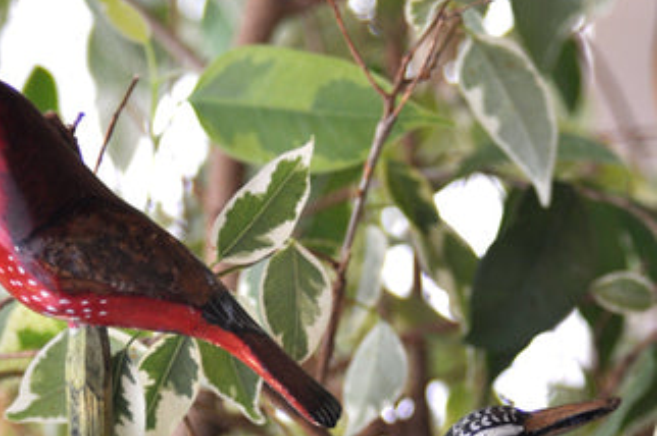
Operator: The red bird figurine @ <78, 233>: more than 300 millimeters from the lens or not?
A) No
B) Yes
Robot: B
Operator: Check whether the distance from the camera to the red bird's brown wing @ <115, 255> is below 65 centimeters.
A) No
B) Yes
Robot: B
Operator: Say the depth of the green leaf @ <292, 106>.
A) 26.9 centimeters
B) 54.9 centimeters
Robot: B
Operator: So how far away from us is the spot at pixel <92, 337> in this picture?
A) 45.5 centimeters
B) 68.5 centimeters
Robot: A
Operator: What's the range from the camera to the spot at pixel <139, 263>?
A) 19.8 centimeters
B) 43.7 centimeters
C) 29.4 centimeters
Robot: B
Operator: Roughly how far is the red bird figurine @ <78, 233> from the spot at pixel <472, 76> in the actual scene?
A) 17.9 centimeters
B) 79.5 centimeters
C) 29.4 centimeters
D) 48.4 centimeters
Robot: A
